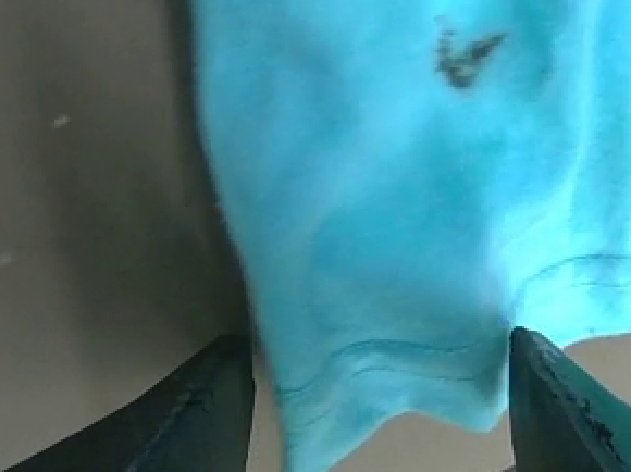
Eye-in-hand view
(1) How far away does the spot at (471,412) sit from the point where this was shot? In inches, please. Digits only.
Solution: 6.3
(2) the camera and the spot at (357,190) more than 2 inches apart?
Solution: Yes.
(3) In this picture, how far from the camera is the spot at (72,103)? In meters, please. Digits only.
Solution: 0.125
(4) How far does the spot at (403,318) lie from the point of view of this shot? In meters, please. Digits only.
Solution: 0.148
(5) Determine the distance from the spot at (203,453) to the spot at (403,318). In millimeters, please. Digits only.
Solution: 49
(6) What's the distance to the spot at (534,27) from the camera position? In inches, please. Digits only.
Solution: 5.1
